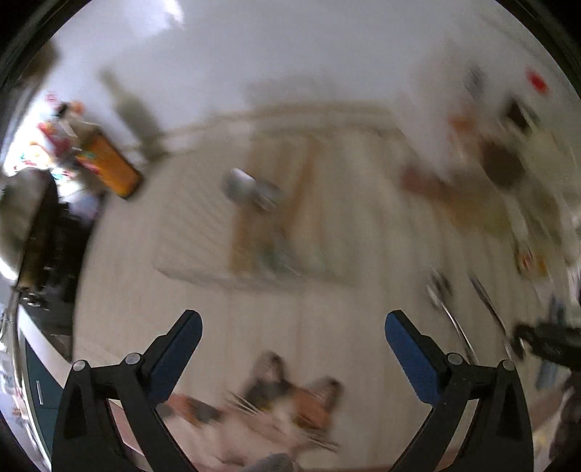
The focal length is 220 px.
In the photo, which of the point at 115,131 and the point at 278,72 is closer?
the point at 278,72

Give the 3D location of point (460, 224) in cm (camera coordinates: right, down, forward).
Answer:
(22.2, -2.8, 22.4)

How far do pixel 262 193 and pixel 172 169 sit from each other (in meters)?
0.197

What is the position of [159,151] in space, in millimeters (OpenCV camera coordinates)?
(-259, -188, 358)

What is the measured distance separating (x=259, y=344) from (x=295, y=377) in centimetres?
5.2

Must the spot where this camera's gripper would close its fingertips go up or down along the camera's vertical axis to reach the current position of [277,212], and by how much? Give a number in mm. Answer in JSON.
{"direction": "up", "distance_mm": 76}

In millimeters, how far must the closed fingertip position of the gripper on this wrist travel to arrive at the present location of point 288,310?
101

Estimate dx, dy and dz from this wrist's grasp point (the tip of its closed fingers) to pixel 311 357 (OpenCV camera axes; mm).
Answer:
(23, 78, 73)

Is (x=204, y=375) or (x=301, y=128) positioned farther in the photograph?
(x=301, y=128)

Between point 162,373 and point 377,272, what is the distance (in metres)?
0.217

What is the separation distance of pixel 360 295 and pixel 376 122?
261 mm

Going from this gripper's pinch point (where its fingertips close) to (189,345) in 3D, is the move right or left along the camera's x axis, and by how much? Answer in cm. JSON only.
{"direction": "left", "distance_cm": 4.5}

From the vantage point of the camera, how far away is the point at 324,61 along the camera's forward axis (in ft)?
0.702

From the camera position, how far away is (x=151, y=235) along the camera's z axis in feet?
0.967

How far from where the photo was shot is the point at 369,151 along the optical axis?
28.3 cm

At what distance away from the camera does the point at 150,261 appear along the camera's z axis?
278mm

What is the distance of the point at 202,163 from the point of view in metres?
0.331

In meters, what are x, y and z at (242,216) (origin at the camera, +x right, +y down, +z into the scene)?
(-0.059, -0.037, 0.275)

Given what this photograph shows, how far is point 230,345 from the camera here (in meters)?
0.220

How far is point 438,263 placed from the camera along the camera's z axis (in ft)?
0.703

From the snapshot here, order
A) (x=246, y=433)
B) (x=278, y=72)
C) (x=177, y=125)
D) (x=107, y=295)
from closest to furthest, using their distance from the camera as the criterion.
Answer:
(x=246, y=433)
(x=278, y=72)
(x=107, y=295)
(x=177, y=125)

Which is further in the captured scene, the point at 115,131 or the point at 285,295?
the point at 115,131

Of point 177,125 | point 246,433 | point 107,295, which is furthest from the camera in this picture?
point 177,125

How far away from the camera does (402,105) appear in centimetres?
19.6

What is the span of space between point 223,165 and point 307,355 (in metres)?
0.289

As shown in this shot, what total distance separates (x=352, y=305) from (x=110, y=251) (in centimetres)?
39.8

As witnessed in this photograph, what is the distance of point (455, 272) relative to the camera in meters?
0.206
